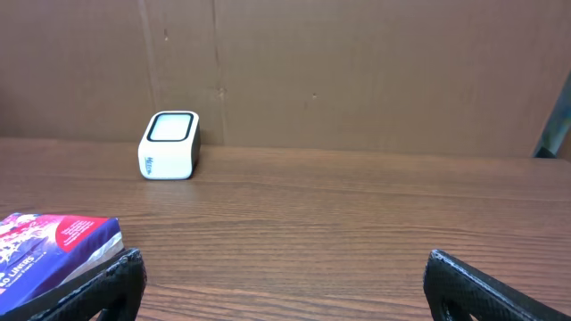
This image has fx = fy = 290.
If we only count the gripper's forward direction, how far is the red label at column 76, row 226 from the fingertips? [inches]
6.7
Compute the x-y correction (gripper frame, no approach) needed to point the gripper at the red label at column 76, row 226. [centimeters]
left: 21.7, then down: 11.8
